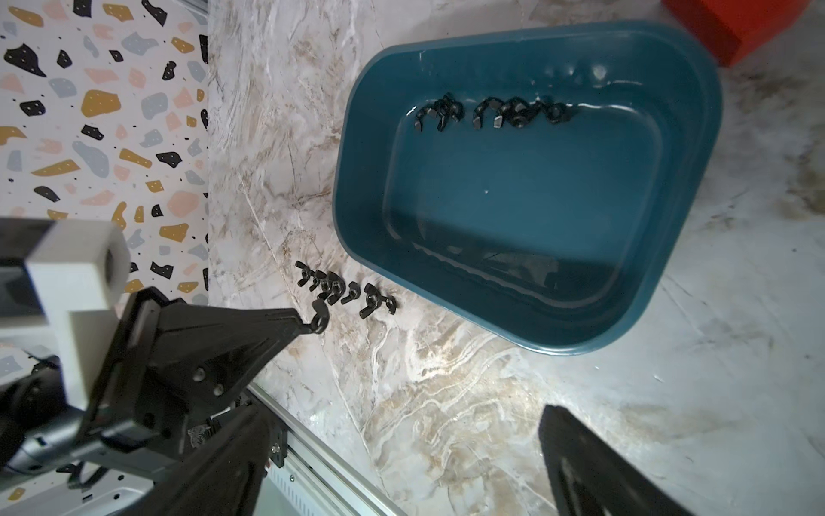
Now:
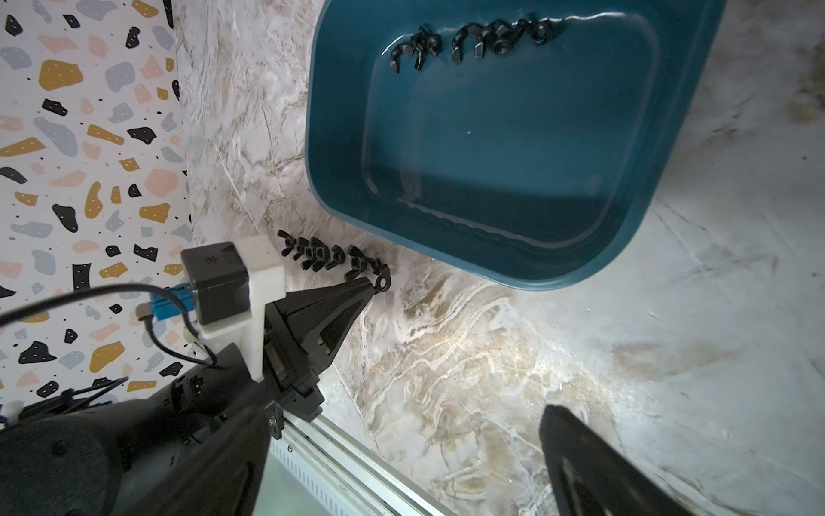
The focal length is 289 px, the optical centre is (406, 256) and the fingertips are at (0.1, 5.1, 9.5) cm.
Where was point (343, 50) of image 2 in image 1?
[373, 107]
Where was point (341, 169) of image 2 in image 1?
[364, 213]
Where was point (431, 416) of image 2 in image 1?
[439, 458]
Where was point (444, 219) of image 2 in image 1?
[459, 269]
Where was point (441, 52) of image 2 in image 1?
[462, 118]
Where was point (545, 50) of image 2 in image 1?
[559, 129]
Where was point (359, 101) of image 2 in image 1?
[384, 152]
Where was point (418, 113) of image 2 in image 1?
[439, 169]
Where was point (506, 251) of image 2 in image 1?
[517, 306]
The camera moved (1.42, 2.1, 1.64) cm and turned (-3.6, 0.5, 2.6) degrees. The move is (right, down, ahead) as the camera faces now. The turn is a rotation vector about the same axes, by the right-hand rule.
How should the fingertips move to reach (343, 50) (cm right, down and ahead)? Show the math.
In image 1: (373, 107)
Lens distortion: small
With the camera's turn undone = (373, 107) rotated by (3.6, -0.5, -2.6) degrees = (362, 85)
Parallax in y = 85 - 50 = 35 px
Pixels from centre = 85 - 256 = -171 px
Depth = (focal length · move down - pixels from centre · move ahead) / parallax = (289 · 2.1 - (-171) · 1.64) / 35 = (606.9 - (-280.44)) / 35 = 887.34 / 35 = 25.4 cm
Right of the camera ≈ -5.4 cm
Down from the camera ≈ -16.9 cm
From the fingertips = (right, down, depth) - fingertips = (-5.4, -16.9, 25.4) - (0.1, 5.1, 9.5) = (-5.5, -22.0, 15.9) cm
Would the fingertips close on that exact spot? no
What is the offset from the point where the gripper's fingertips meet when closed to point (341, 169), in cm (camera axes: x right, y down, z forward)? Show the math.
In image 1: (364, 213)
Lens distortion: small, but non-square pixels can throw off triangulation
Depth by eye ≈ 27.6 cm
Right of the camera ≈ -6.1 cm
Down from the camera ≈ -7.7 cm
From the fingertips = (right, down, depth) - fingertips = (-6.1, -7.7, 27.6) - (0.1, 5.1, 9.5) = (-6.2, -12.8, 18.1) cm
Would the fingertips close on that exact spot? no
